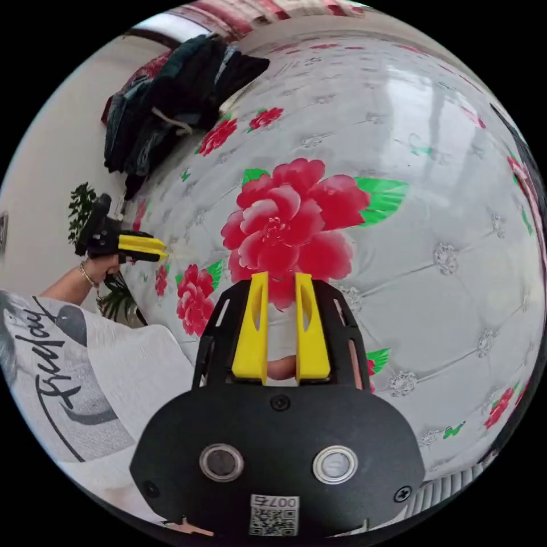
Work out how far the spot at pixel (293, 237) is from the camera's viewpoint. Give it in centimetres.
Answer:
17.6 cm.
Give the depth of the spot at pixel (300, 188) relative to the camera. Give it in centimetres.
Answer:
17.6 cm.
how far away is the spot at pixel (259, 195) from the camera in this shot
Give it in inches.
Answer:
8.1 in.
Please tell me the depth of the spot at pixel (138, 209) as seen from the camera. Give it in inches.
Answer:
21.3 in.
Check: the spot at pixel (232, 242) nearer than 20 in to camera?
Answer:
Yes.
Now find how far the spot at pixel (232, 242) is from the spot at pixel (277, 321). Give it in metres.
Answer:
0.126 m.
